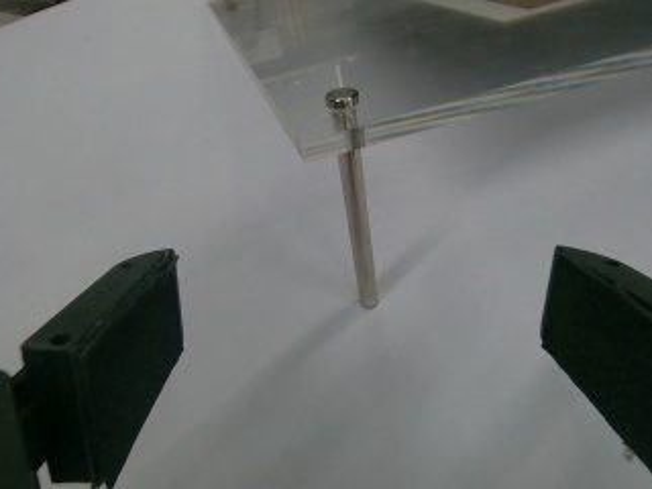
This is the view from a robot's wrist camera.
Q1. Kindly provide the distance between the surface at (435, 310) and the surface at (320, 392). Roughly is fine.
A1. 5 cm

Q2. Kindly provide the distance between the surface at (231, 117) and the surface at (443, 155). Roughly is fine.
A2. 15 cm

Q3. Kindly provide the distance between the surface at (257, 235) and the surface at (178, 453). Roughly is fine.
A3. 10 cm

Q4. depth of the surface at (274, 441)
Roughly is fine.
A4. 15 cm

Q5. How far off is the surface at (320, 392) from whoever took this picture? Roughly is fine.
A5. 16 cm

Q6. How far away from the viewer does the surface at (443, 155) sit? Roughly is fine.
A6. 19 cm

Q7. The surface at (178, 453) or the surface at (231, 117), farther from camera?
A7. The surface at (231, 117)

